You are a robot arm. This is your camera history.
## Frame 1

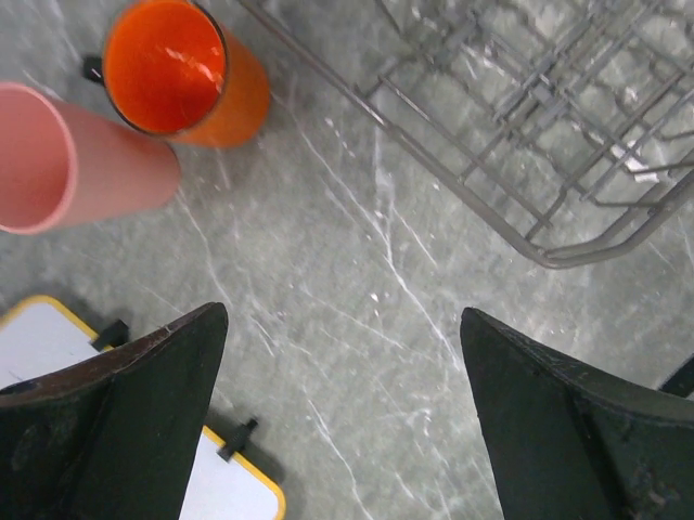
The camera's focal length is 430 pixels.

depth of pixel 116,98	10.9 in.
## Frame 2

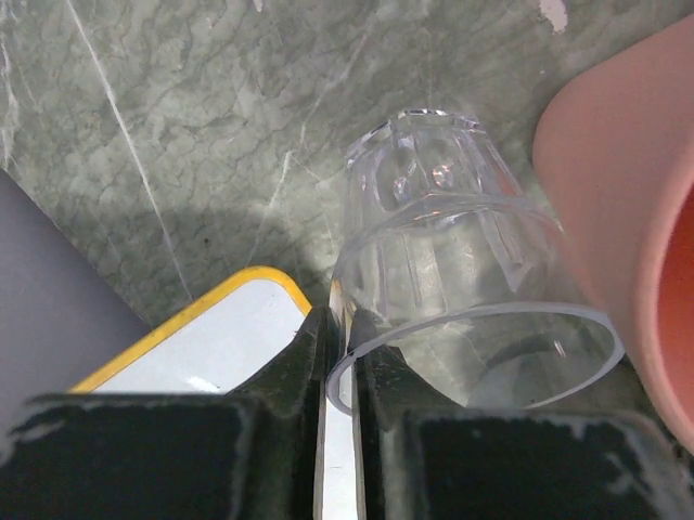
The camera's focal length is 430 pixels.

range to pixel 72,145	8.8 in.
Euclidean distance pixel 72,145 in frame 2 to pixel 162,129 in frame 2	2.3 in.
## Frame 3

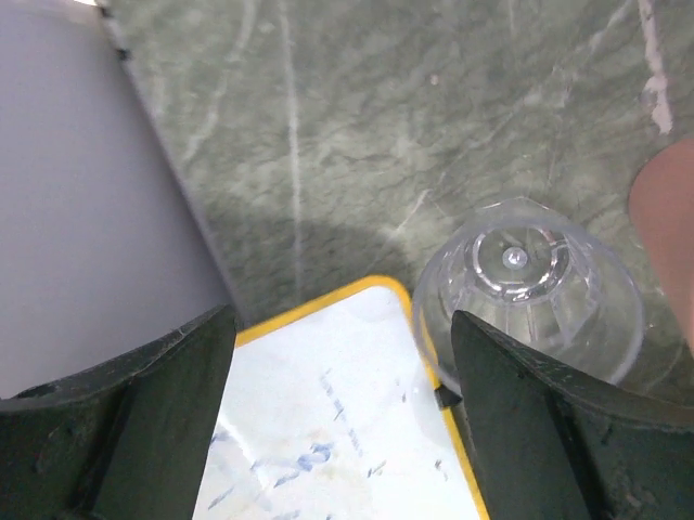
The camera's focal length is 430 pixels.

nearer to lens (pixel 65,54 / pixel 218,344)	Pixel 218,344.
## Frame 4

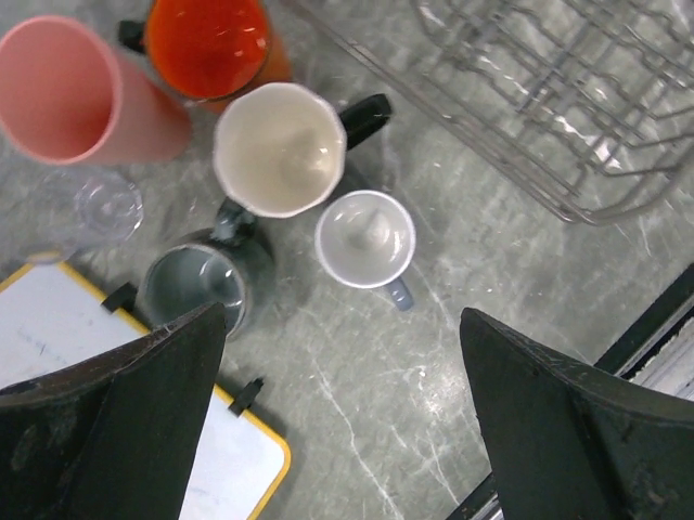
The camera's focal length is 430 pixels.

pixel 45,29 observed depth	10.2 in.
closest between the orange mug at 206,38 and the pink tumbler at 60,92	The pink tumbler.
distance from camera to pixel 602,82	13.8 in.
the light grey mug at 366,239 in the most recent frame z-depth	15.0 in.
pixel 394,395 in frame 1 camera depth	14.1 in.
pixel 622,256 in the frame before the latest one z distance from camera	8.9 in.
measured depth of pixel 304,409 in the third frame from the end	2.9 in.
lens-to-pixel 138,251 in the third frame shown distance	11.7 in.
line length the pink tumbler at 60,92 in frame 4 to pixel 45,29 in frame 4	1.8 in.
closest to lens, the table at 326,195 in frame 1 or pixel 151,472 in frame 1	Pixel 151,472 in frame 1.
